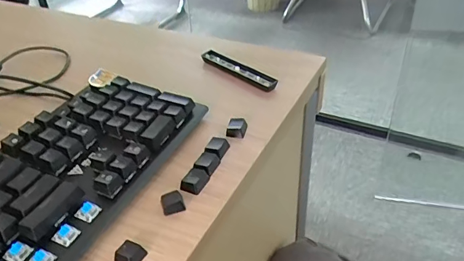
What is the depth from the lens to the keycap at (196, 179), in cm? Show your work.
Edge pixels: (203, 170), (186, 191)
Actual size across the view ≈ 2.4 cm
Size in the image = √((203 - 186)² + (191 - 170)²) = 27 px
Focal length ≈ 420 px
Depth = focal length · actual size / size in the image = 420 · 2.4 / 27 = 37.3 cm
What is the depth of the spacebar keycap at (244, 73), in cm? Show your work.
Edge pixels: (203, 52), (275, 87)
Actual size across the view ≈ 9.7 cm
Size in the image = √((275 - 203)² + (87 - 52)²) = 80 px
Depth = focal length · actual size / size in the image = 420 · 9.7 / 80 = 50.9 cm
